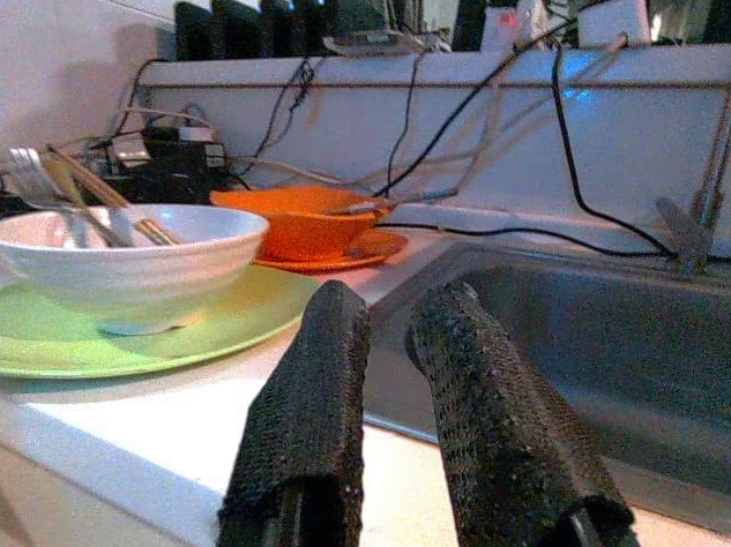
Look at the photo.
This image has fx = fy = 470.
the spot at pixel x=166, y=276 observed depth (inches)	10
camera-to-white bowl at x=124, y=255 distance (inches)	9
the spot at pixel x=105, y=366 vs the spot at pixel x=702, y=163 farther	spot at pixel x=702, y=163
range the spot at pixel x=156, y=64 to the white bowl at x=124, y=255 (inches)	30
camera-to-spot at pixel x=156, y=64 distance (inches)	33
